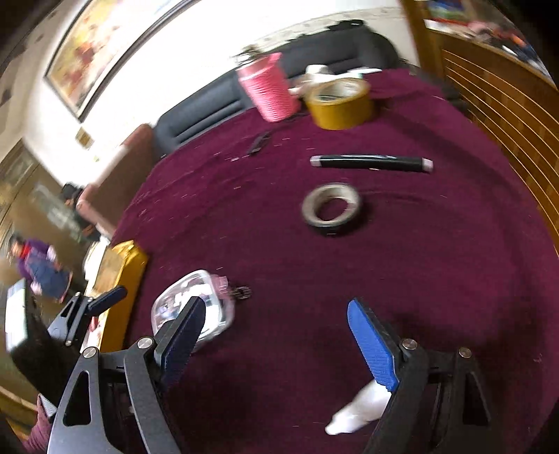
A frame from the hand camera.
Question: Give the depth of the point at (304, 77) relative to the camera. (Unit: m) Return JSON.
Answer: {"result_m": 0.357}

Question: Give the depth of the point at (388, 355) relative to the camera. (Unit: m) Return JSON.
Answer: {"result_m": 0.064}

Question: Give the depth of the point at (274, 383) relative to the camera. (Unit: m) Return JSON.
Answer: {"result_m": 0.150}

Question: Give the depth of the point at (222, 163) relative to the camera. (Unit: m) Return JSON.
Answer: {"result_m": 0.406}

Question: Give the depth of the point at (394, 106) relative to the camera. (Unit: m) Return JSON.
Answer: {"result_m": 0.263}

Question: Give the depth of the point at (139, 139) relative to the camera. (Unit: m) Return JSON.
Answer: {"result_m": 1.396}

